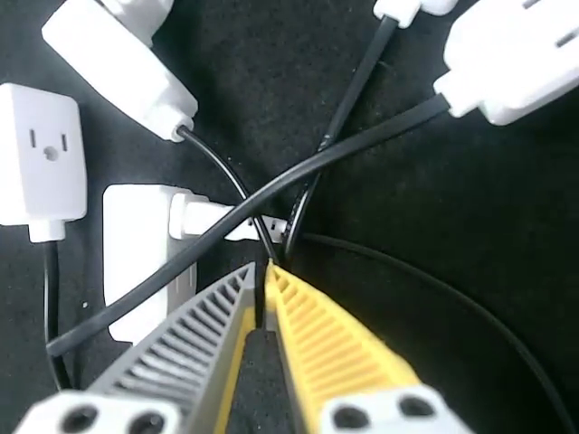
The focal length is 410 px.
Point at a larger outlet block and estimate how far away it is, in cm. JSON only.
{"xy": [510, 53], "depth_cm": 9.5}
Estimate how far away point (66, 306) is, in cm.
16.8
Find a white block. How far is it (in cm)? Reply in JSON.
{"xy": [137, 262], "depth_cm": 12.0}
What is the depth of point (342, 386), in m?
0.081
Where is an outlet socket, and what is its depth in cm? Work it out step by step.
Position in the image: (40, 158)
Edges: (43, 90), (43, 241)
Size in pixels = 241 - 90 = 151 px
Actual size: about 5.5 cm
Distance = focal length * actual size / size in pixels = 410 * 5.5 / 151 = 14.9 cm
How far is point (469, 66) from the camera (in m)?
0.100
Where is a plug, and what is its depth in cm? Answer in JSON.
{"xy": [200, 217], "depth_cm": 12.5}
